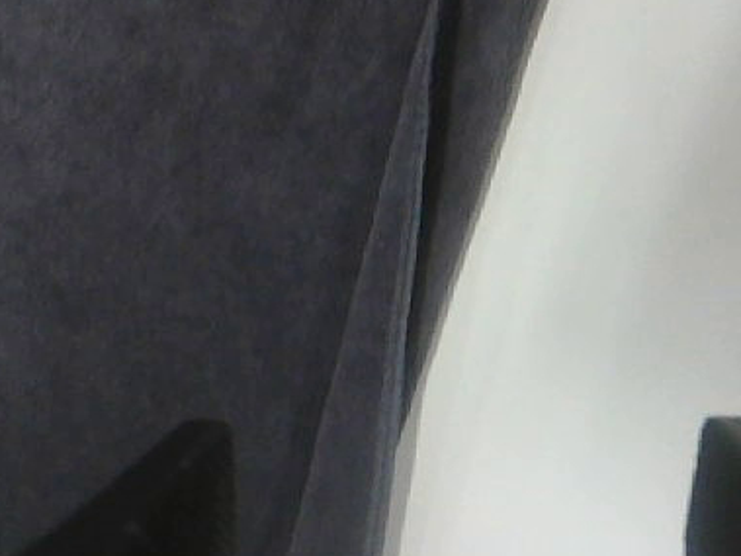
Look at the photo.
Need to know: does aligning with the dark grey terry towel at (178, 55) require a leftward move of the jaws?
Yes.
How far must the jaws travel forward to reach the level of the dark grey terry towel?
Roughly 0.166 metres.
